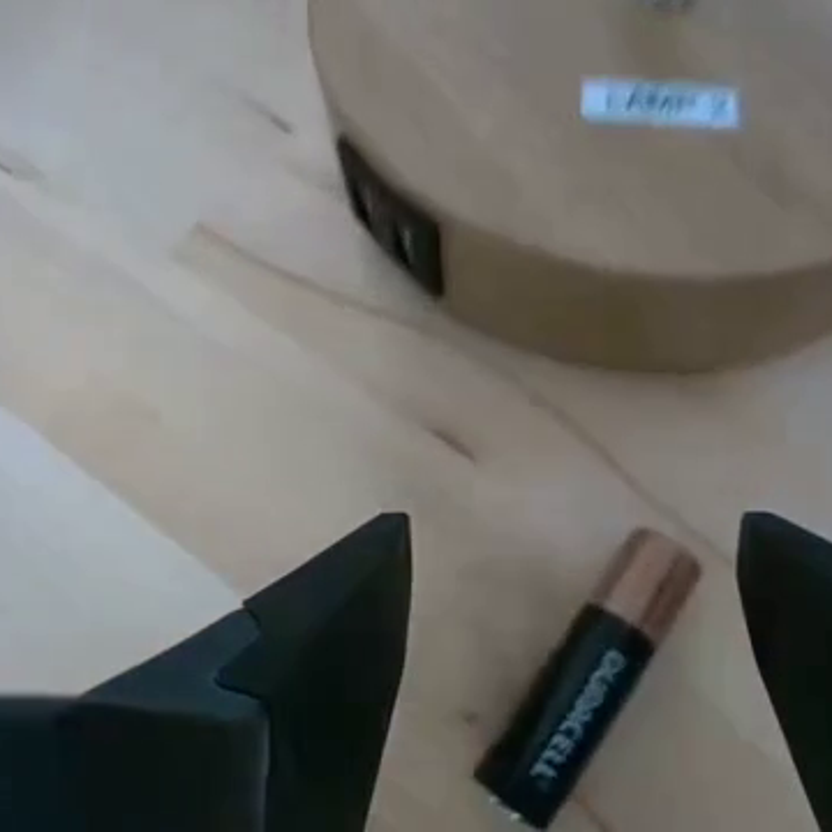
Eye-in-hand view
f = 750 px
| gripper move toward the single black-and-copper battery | right by 0cm, down by 2cm, back by 0cm |
